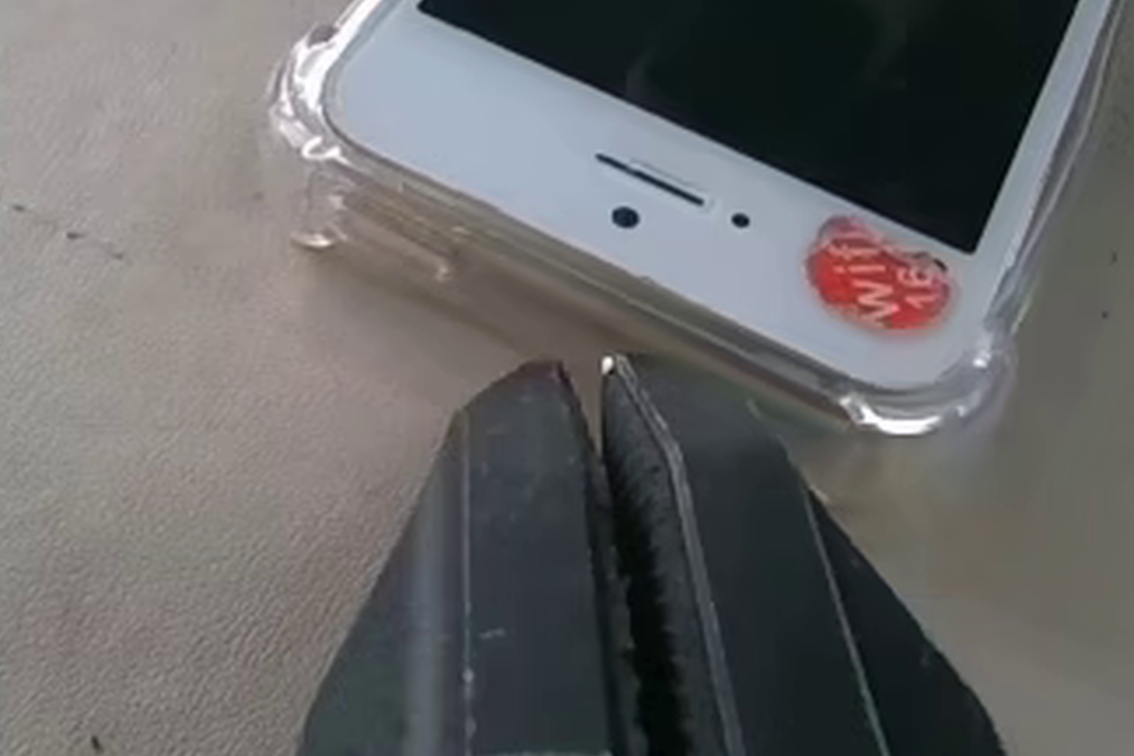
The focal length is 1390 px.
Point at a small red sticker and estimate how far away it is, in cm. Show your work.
Position in the image: (883, 285)
Edges: (814, 249), (942, 313)
Size in the image = √((942 − 814)² + (313 − 249)²) = 143 px
Actual size ≈ 1.1 cm
Distance from the camera = focal length × actual size ÷ size in the image = 1390 × 1.1 ÷ 143 = 10.7 cm
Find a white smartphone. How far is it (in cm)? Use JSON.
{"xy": [680, 61], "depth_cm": 12.0}
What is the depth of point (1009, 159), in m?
0.116
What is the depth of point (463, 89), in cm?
11.3
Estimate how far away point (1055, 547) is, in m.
0.100
